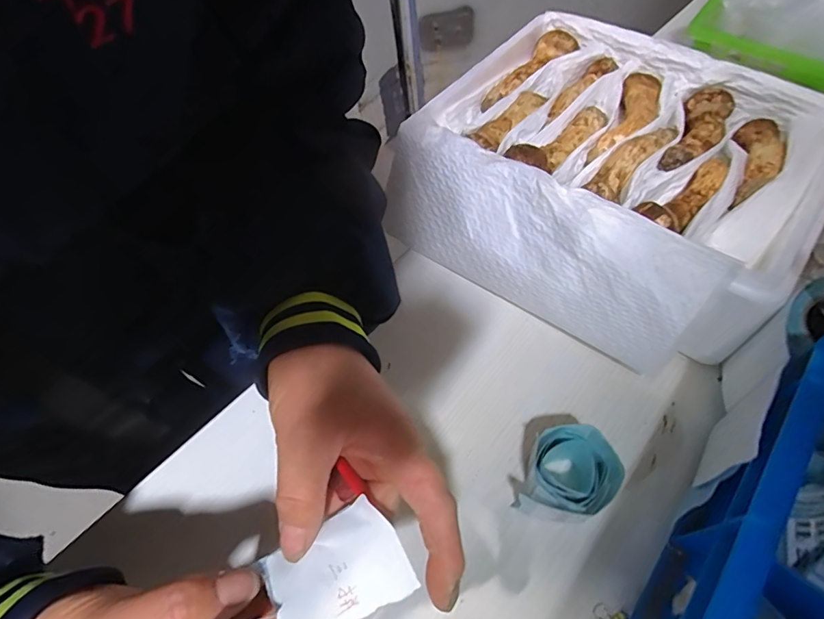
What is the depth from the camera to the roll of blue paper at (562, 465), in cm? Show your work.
Edge pixels: (525, 473), (625, 472)
Actual size across the line of sight: about 6.2 cm
Apparent size = sqrt((625 - 525)^2 + (473 - 472)^2) = 100 px
Focal length: about 450 px
Depth = focal length * actual size / apparent size = 450 * 6.2 / 100 = 27.9 cm
